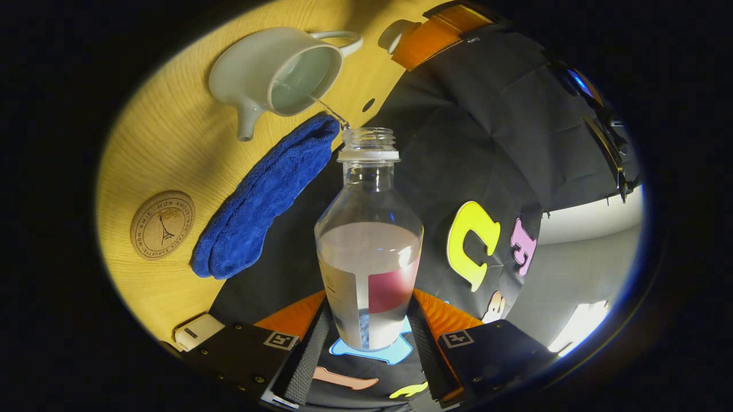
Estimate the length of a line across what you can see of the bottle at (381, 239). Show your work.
True span ≈ 5.1 cm
Edge pixels: (315, 239), (422, 239)
Span in pixels = 422 − 315 = 107 px
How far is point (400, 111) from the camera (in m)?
0.58
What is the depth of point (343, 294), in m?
0.09
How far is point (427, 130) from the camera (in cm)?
59.8
